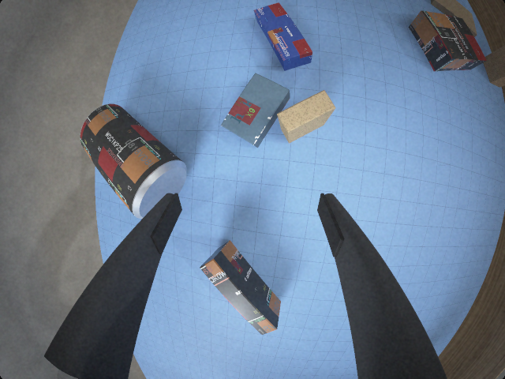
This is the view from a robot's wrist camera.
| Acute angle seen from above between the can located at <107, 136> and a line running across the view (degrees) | 37° |
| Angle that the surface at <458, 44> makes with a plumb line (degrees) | 90° |
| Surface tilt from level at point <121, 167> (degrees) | 12° |
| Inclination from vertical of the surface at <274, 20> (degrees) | 90° |
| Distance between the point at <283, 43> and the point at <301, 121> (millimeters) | 90 millimeters |
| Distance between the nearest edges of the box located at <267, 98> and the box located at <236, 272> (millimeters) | 93 millimeters |
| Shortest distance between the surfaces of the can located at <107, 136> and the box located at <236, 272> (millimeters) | 66 millimeters |
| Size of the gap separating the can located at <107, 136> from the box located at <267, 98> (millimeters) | 46 millimeters |
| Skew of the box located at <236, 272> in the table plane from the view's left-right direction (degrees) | 52° |
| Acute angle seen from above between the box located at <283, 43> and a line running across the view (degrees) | 70° |
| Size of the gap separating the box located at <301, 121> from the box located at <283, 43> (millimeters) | 49 millimeters |
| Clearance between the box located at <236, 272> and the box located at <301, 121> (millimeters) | 108 millimeters |
